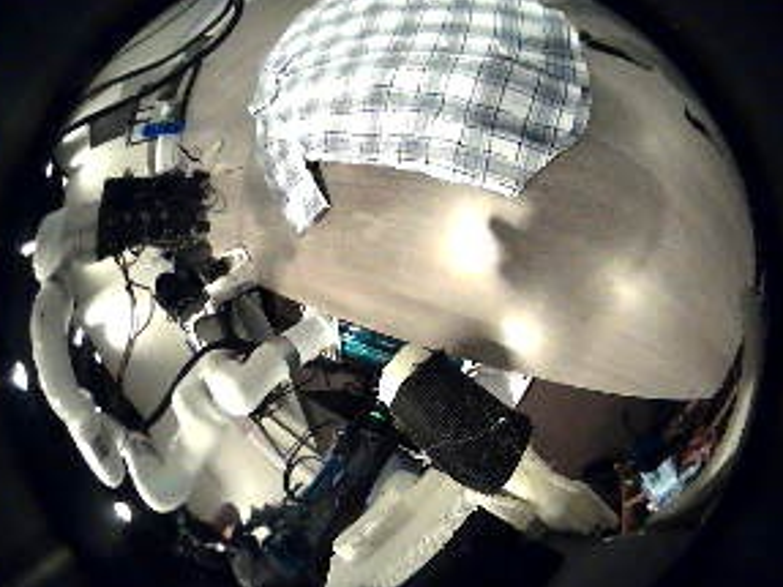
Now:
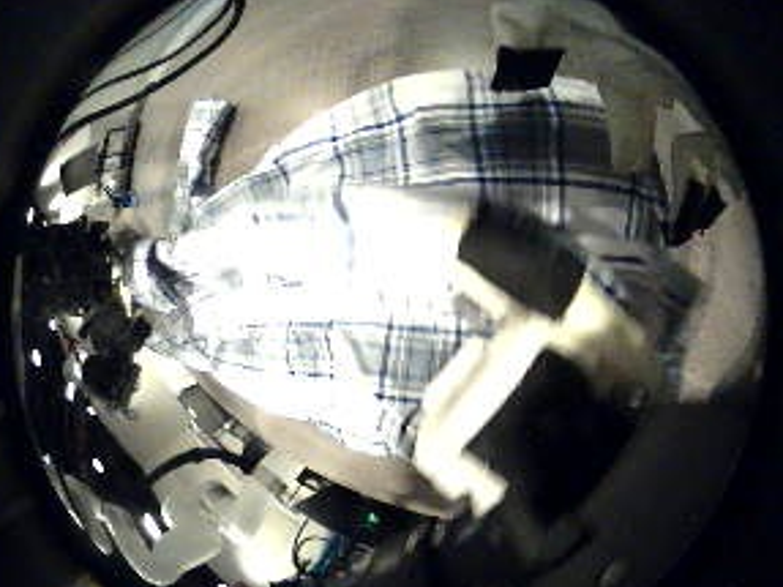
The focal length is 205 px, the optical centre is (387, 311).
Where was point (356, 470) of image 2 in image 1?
[391, 276]
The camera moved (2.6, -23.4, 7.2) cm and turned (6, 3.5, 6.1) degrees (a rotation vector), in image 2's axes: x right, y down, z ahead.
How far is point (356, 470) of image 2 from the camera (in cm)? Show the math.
Same point in image 1: (391, 276)
Lens distortion: too large to triangulate
Depth by eye ≈ 23.2 cm
